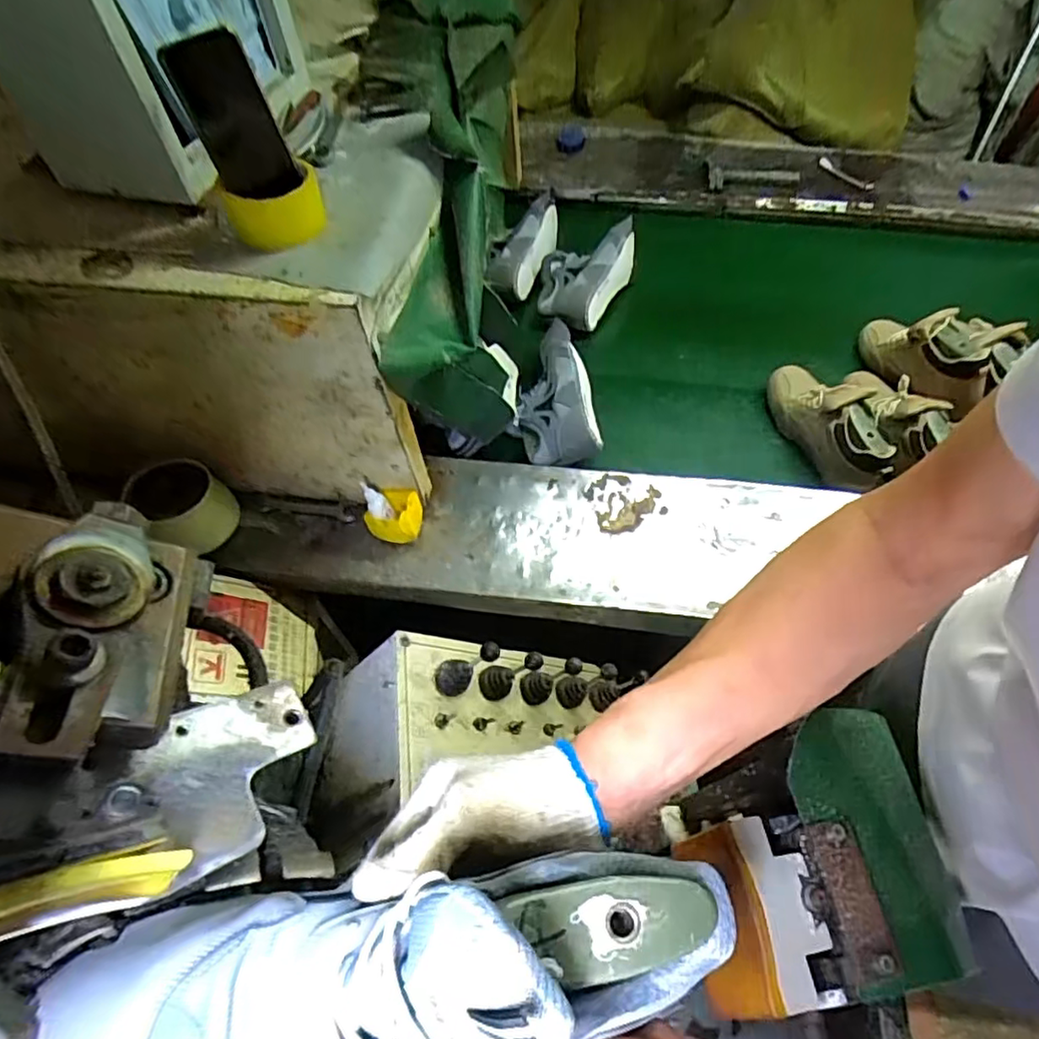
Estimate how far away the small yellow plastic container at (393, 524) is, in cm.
86.5
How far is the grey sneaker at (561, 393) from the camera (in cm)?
101.9
